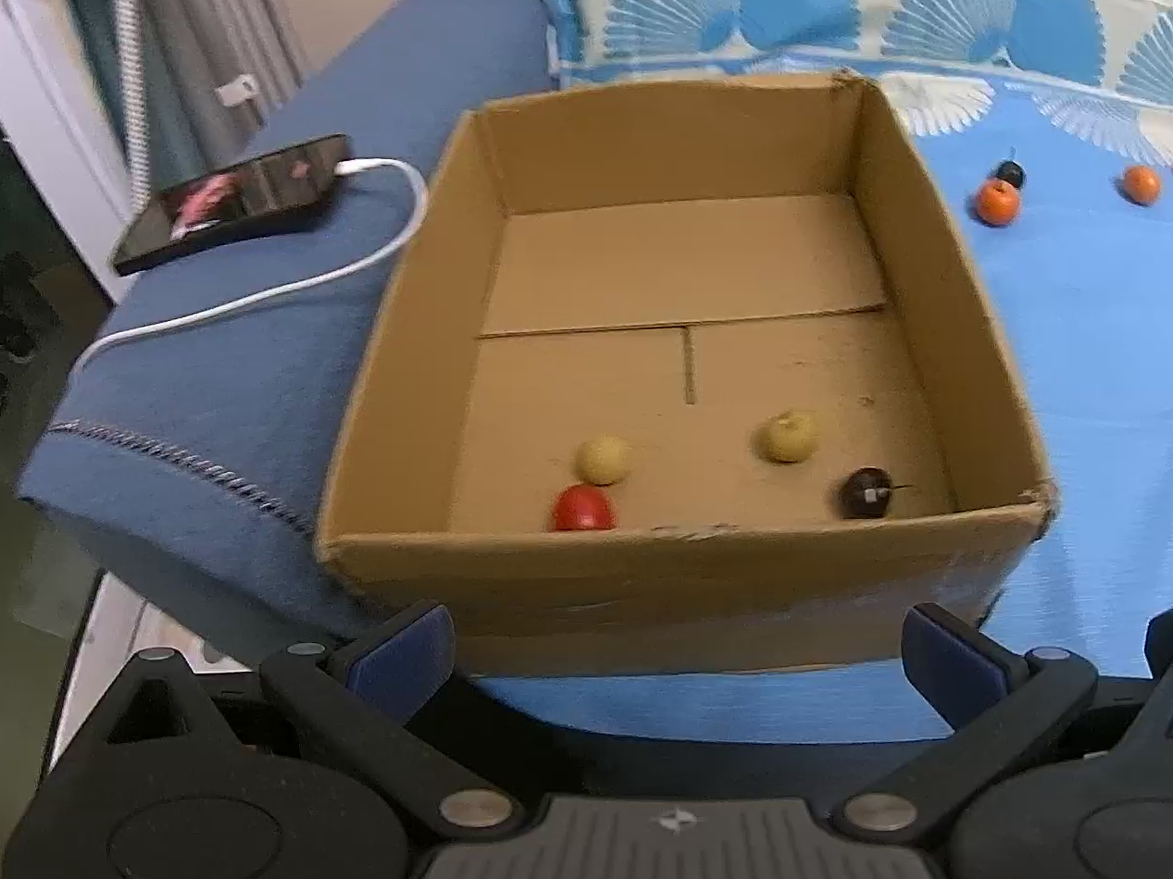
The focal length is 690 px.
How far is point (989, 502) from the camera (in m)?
0.285
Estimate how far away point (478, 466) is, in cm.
37.8
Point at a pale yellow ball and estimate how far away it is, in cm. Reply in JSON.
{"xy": [600, 456], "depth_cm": 35.4}
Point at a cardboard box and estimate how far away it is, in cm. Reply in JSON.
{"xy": [652, 265], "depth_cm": 46.4}
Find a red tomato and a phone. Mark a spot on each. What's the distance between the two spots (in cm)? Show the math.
Red tomato: at (580, 507), depth ≈ 32.7 cm
Phone: at (261, 197), depth ≈ 31.4 cm
Difference in the image plane ≈ 25.0 cm
Depth difference = 32.7 − 31.4 = 1.3 cm
Distance = √(difference in the image plane² + depth difference²) = √(25.0² + 1.3²) = 25.0 cm
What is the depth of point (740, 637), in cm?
29.4
